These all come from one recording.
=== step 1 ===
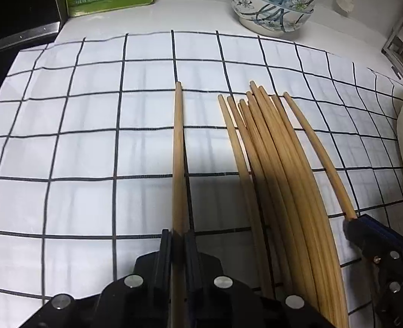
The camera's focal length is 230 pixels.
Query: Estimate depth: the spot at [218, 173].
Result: The spot at [218, 173] has a depth from the camera of 15.5 cm.
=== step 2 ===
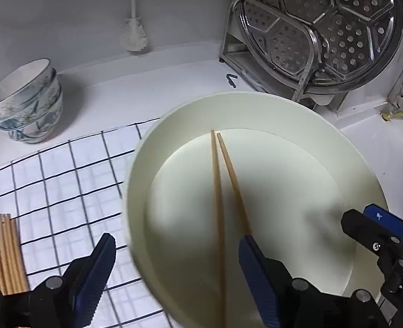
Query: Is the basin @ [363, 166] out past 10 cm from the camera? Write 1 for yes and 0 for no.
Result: 1
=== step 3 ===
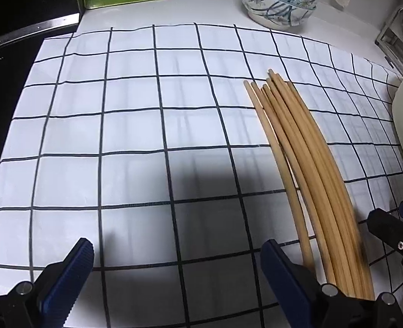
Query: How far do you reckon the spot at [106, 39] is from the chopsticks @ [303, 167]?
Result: Between the spot at [106, 39] and the chopsticks @ [303, 167], the distance is 22.5 cm.
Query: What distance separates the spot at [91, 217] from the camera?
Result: Along the camera's viewing axis, the spot at [91, 217] is 13.0 cm out.
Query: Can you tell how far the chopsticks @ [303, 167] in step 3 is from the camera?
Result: By my estimate, the chopsticks @ [303, 167] in step 3 is 17.5 cm from the camera.
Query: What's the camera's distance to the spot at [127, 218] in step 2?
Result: The estimated depth of the spot at [127, 218] in step 2 from the camera is 16.2 cm.
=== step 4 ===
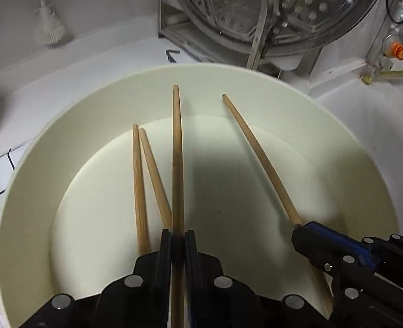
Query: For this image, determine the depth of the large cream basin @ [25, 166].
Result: From the lens, the large cream basin @ [25, 166] is about 12.1 cm away.
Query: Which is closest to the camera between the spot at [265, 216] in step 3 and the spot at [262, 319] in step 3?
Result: Between the spot at [265, 216] in step 3 and the spot at [262, 319] in step 3, the one more in the foreground is the spot at [262, 319] in step 3.
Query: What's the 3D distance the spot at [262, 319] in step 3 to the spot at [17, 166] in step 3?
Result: The actual distance between the spot at [262, 319] in step 3 and the spot at [17, 166] in step 3 is close to 19.7 cm.
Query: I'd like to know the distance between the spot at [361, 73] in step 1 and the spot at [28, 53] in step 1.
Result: The estimated distance from the spot at [28, 53] in step 1 to the spot at [361, 73] in step 1 is 40.5 cm.
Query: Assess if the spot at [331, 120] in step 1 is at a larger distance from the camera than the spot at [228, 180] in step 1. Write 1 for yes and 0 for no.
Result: 1
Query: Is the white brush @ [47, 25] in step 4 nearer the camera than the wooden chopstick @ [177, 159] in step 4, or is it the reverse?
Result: Comparing the white brush @ [47, 25] in step 4 with the wooden chopstick @ [177, 159] in step 4, the nearer to the camera is the wooden chopstick.
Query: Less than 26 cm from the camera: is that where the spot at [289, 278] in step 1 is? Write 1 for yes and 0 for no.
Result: 1
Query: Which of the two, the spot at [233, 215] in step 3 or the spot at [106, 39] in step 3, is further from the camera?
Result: Comparing the spot at [106, 39] in step 3 and the spot at [233, 215] in step 3, the more distant object is the spot at [106, 39] in step 3.
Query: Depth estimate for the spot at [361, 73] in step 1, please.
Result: The spot at [361, 73] in step 1 appears at a camera distance of 24.4 cm.
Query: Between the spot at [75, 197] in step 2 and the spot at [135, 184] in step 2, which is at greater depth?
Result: Of the spot at [75, 197] in step 2 and the spot at [135, 184] in step 2, the one sitting further away is the spot at [75, 197] in step 2.
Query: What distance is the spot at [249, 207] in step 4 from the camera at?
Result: The spot at [249, 207] in step 4 has a depth from the camera of 18.6 cm.
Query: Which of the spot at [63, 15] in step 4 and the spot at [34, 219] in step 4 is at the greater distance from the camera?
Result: From the camera's viewpoint, the farther of the spot at [63, 15] in step 4 and the spot at [34, 219] in step 4 is the spot at [63, 15] in step 4.
